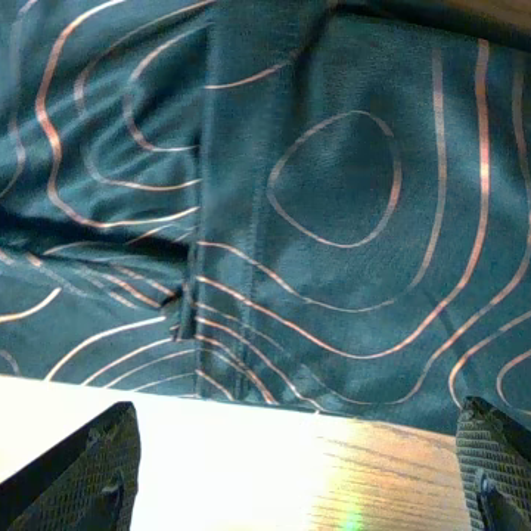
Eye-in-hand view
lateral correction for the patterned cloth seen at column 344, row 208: Right
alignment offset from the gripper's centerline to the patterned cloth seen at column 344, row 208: 1.6cm to the right, 2.1cm up
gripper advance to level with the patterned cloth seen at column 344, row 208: 8.2cm
